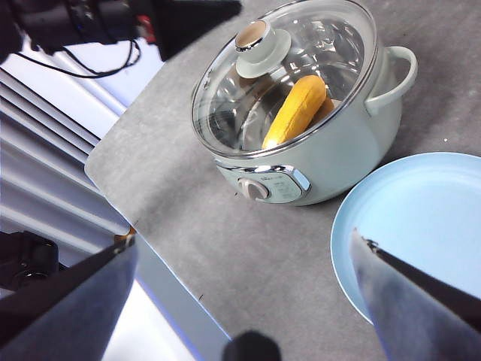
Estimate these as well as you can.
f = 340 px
1. Would moving the gripper 30 centimeters in its pointing direction leave it still before the plate seen at column 421, row 218? Yes or no?
No.
2. The steamer seen at column 331, row 158 and the yellow corn seen at column 294, row 112, which one is more close to the robot fingers?
It's the steamer.
3. Is the plate seen at column 421, row 218 to the gripper's left or to its right?
Right, no doubt.
